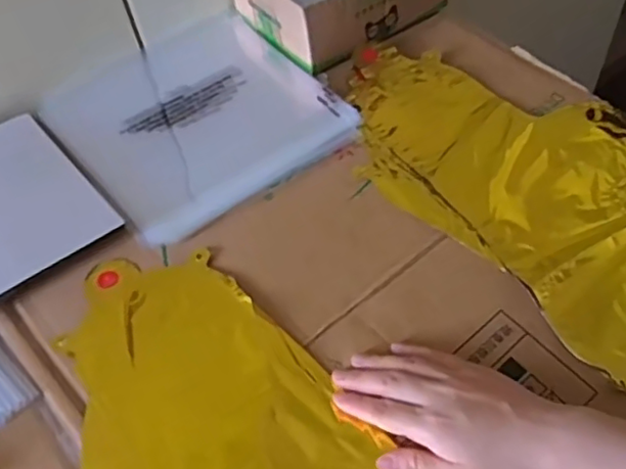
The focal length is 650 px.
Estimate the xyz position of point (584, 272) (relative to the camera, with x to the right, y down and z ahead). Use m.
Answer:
(0.211, 0.029, 0.480)

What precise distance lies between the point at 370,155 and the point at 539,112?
16.4 cm

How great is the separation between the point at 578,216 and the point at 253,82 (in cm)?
32.6

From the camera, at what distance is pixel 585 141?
0.56 m

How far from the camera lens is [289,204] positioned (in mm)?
554

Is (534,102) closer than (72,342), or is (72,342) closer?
(72,342)

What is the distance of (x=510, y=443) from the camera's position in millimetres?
366

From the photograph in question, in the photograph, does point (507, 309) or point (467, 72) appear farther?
point (467, 72)

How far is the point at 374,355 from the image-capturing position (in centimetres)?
45.3

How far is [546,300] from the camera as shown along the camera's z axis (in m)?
0.47

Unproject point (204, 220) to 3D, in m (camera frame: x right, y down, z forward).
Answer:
(-0.085, -0.010, 0.550)

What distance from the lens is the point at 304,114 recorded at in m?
0.61

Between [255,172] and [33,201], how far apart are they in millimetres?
173

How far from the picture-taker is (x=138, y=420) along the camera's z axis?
43.9 cm

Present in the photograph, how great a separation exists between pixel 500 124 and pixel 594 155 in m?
0.09

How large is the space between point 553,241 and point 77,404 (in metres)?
0.36

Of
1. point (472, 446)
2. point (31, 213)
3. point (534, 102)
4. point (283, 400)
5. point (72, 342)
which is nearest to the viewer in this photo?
point (472, 446)

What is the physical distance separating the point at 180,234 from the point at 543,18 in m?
1.03

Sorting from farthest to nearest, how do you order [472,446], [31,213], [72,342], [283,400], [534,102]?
[534,102] → [31,213] → [72,342] → [283,400] → [472,446]

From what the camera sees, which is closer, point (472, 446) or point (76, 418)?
point (472, 446)

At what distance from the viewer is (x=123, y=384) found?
1.503ft

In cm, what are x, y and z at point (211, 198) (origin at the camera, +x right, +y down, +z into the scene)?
(-8.0, -2.8, 56.1)

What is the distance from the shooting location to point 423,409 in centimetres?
39.5
